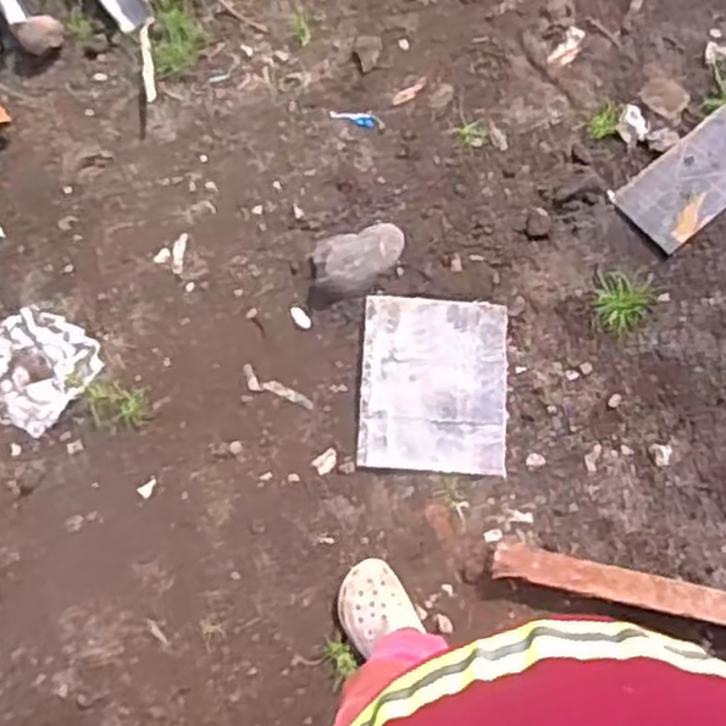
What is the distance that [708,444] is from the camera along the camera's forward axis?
4.615ft

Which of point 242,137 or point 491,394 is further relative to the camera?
point 242,137

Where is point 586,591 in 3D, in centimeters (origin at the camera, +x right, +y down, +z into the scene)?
(35.2, 35.6, 130.4)

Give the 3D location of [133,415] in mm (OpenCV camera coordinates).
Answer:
(-379, 88, 1461)

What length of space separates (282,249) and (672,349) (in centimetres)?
71.7

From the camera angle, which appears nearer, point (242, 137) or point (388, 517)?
point (388, 517)

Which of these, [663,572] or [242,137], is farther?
[242,137]

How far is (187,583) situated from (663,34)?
134.0 centimetres

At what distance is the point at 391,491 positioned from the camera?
1.43 m

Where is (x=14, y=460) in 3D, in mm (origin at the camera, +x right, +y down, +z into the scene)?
(-572, 162, 1459)

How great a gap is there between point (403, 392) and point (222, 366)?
0.31 metres

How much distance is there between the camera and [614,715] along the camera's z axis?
1.060 feet

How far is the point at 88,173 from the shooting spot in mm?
1643

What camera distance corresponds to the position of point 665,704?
1.068 feet

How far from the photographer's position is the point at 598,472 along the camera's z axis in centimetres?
142.3

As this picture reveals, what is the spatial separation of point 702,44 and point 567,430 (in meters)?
0.81

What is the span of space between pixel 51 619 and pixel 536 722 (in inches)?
48.02

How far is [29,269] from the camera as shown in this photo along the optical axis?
1582 mm

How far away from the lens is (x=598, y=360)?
147.7cm

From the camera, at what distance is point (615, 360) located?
4.824 feet

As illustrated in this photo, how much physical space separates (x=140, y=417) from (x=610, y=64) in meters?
1.10
